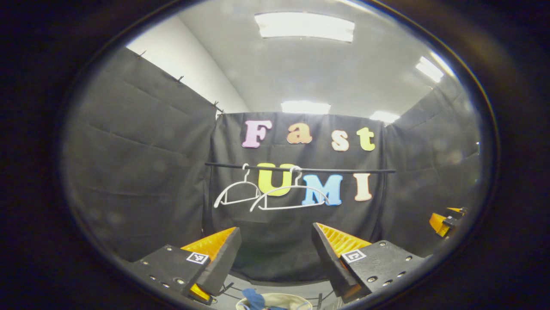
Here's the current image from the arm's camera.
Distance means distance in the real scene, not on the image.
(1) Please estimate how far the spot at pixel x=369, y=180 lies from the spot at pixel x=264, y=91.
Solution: About 2.98 m.
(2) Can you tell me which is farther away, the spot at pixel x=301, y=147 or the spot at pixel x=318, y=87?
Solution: Farther: the spot at pixel x=318, y=87
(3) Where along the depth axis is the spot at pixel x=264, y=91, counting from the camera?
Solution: I'd say 2.92 m.
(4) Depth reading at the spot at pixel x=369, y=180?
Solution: That's 1.09 m.
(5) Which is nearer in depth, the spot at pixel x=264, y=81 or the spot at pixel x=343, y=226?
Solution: I'd say the spot at pixel x=343, y=226.
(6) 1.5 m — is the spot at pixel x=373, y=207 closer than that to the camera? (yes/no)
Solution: yes
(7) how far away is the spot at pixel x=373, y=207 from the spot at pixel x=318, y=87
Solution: Looks like 2.75 m.
